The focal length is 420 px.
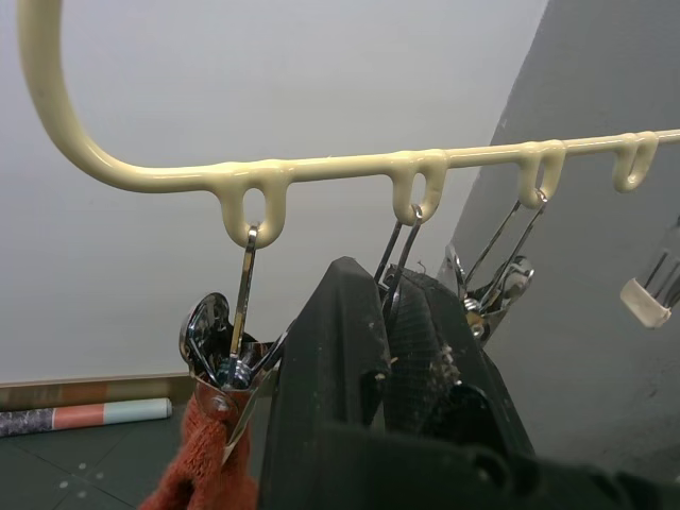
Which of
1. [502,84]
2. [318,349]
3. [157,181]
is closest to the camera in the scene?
[318,349]

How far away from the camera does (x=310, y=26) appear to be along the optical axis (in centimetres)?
73.4

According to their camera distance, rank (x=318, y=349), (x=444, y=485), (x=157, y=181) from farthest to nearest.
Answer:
(x=157, y=181), (x=318, y=349), (x=444, y=485)

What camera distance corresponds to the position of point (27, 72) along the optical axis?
0.272 ft

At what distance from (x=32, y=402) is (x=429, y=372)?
1.06 metres

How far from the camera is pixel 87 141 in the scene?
0.293 ft

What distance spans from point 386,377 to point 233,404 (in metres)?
0.05

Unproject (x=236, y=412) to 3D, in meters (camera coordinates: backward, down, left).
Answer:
(-0.100, 0.037, 0.024)

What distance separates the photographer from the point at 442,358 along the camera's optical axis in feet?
0.22

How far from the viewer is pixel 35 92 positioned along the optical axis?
0.278 ft

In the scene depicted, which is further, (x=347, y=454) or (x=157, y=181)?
(x=157, y=181)

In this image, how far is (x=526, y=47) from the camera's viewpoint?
2.940 ft

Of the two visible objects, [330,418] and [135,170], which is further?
[135,170]

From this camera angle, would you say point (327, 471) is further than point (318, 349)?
No

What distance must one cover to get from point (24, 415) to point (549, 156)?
1.09 meters

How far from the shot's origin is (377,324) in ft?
0.24

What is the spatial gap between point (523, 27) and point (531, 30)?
0.02 m

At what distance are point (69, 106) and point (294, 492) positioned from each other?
0.09m

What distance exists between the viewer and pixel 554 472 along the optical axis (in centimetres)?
5.1

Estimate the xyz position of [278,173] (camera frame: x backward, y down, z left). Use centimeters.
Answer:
(-10.1, -2.0, 1.4)

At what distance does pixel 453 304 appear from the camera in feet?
0.26

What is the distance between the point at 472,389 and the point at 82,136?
0.299 ft

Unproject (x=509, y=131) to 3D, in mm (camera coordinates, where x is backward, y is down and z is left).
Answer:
(-937, -279, -384)
